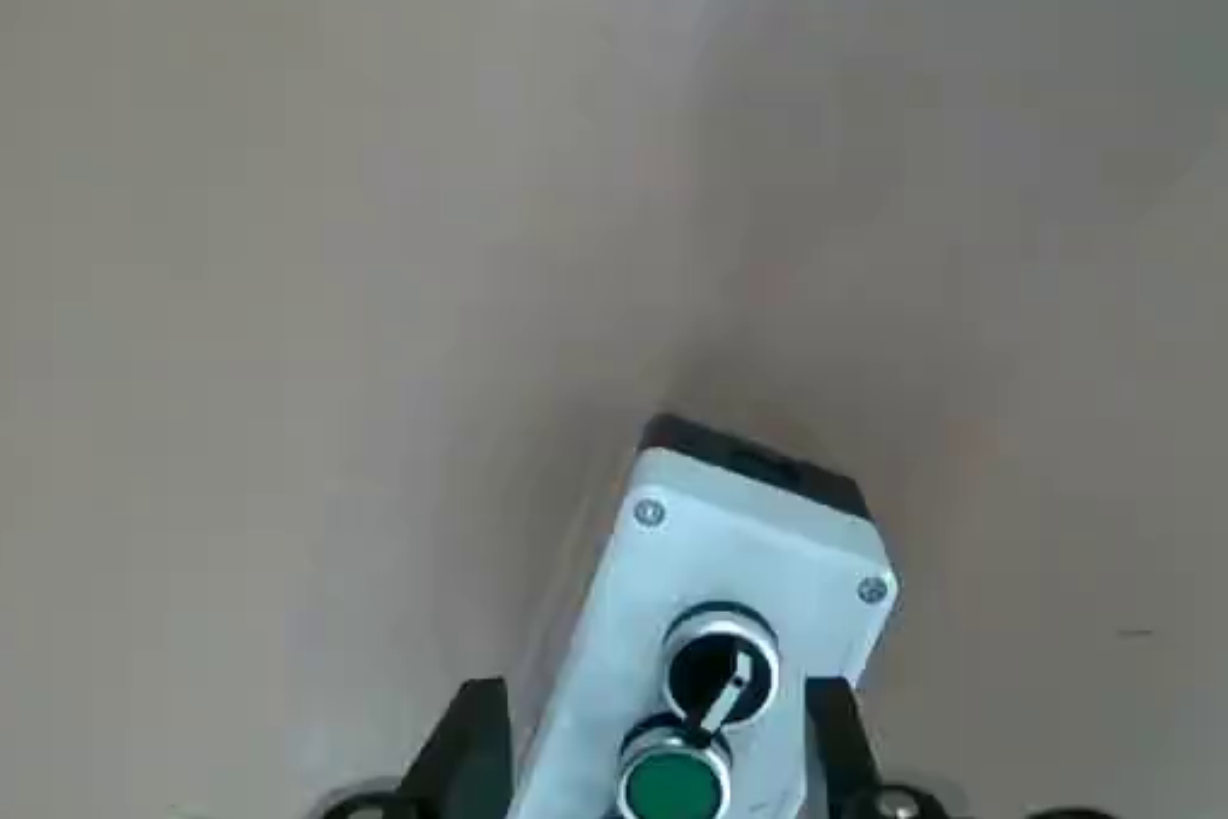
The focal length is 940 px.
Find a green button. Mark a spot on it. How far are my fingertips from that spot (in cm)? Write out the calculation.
Where the fingertips would meet: at (662, 711), depth ≈ 15.6 cm
Green button: at (670, 788), depth ≈ 21.1 cm
Ahead = object depth − fingertip depth = 21.1 − 15.6 = 5.5 cm
Right of the fingertips ≈ -0.1 cm
Down from the fingertips ≈ 3.7 cm
Straight-line distance = √(ahead² + right² + down²) = √(5.5² + (-0.1)² + 3.7²) = 6.6 cm
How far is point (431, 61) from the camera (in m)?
0.253
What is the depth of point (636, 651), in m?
0.217
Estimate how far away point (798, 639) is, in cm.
21.7
